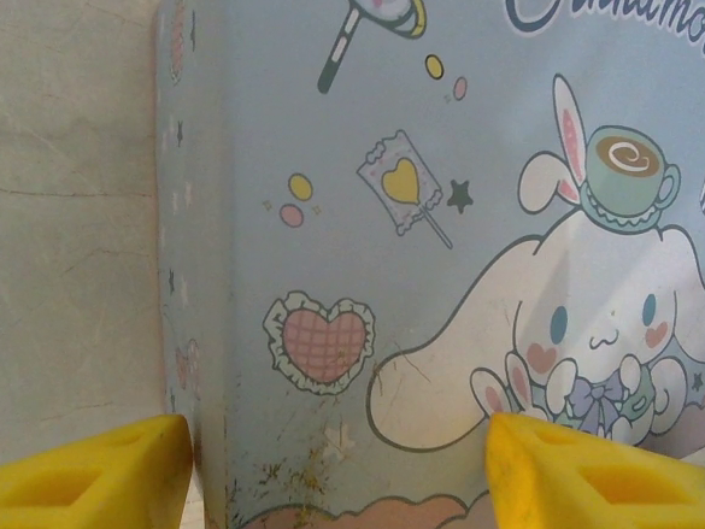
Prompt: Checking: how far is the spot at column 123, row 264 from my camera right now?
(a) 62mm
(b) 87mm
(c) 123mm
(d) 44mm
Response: c

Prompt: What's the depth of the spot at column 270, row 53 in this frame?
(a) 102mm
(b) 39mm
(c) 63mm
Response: c

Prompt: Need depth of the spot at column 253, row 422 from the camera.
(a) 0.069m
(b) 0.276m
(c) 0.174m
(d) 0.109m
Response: a

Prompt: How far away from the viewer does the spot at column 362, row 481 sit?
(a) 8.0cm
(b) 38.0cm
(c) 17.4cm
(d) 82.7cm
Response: a

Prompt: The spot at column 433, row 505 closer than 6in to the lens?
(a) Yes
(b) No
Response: a

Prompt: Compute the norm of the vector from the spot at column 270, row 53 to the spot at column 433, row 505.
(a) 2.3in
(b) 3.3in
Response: b

